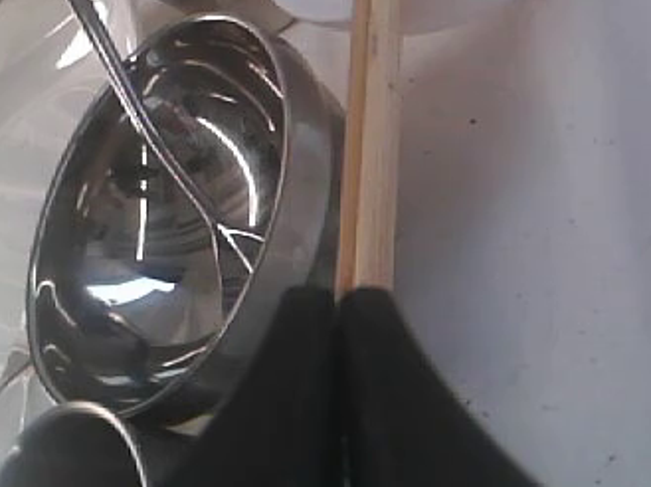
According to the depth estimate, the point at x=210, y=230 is thirty-six centimetres from the camera.
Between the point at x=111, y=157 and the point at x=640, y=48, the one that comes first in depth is the point at x=640, y=48.
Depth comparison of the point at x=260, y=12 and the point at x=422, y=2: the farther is the point at x=260, y=12.
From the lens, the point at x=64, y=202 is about thirty-eight centimetres away.
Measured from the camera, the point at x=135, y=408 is twenty-eight centimetres away.
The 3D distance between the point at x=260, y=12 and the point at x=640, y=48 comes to nineteen centimetres.
